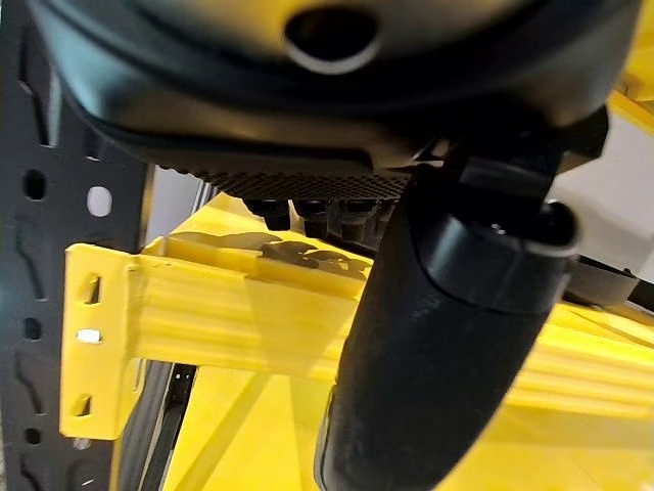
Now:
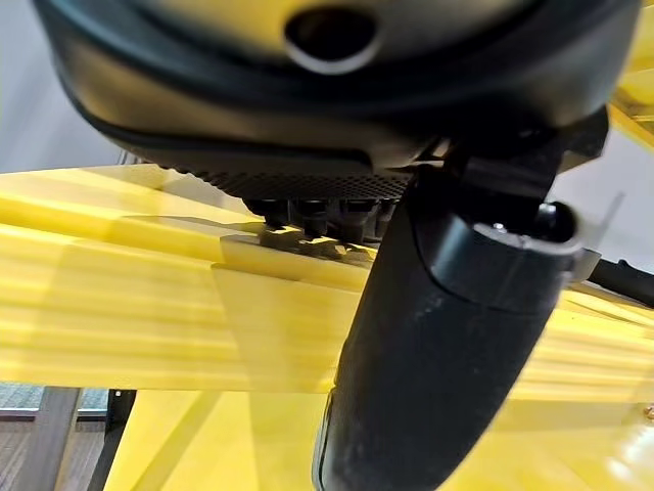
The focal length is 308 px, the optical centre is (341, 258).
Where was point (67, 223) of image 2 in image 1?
[247, 255]
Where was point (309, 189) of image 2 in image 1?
on the gripper
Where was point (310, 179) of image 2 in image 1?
on the gripper
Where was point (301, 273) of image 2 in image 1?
hidden
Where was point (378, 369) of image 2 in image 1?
on the gripper
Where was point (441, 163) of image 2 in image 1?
on the gripper
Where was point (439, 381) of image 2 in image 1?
on the gripper
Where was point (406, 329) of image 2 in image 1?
on the gripper
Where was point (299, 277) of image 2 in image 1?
hidden
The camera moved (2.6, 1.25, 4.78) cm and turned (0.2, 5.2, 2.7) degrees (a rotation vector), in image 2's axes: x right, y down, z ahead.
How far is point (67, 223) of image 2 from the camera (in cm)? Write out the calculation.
Same point in image 1: (247, 255)
Lens distortion: small
Without the rotation = (247, 255) rotated by (-0.2, -5.2, -2.7) degrees = (215, 261)
Shift in x = 215 − 67 = 148 px
Pixels from centre = 215 − 341 = -126 px
Depth = (focal length × move right − pixels from centre × move ahead) ÷ shift = (308 × 2.6 − (-126) × 4.78) ÷ 148 = (800.8 − (-602.28)) ÷ 148 = 1403.08 ÷ 148 = 9.5 cm
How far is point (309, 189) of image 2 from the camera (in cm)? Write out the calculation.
Same point in image 1: it moves with the camera, so can't triangulate
Depth ≈ 8.2 cm
